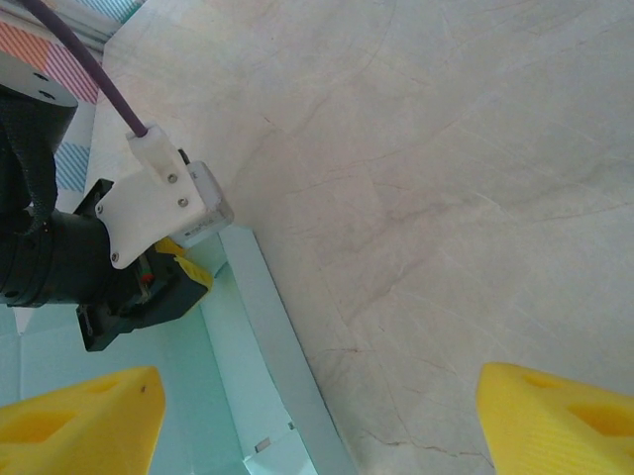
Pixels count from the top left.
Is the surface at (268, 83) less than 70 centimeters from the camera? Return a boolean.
true

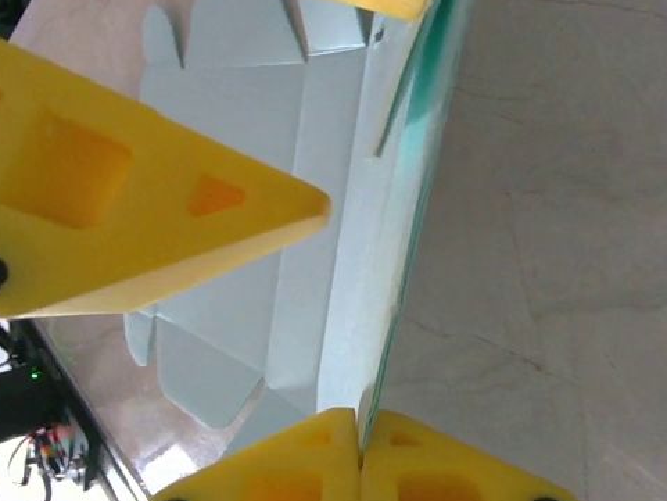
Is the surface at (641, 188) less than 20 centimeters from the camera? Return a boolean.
true

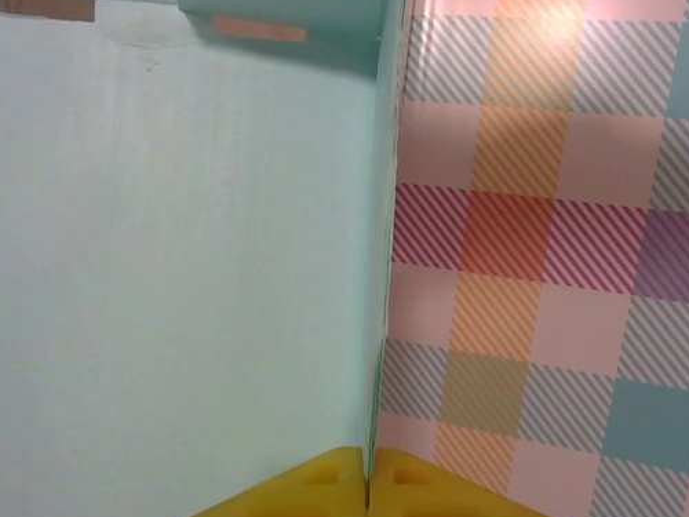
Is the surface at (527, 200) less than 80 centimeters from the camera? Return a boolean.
true

